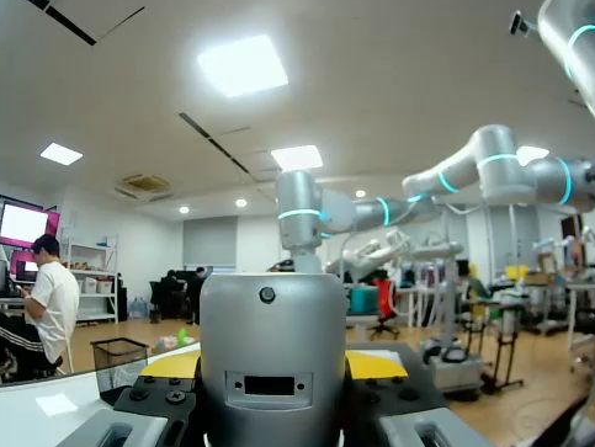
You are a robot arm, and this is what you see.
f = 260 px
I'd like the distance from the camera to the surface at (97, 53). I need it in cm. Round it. 129 cm
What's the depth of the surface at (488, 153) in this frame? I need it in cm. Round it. 46 cm
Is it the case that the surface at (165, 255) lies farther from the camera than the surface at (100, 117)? yes
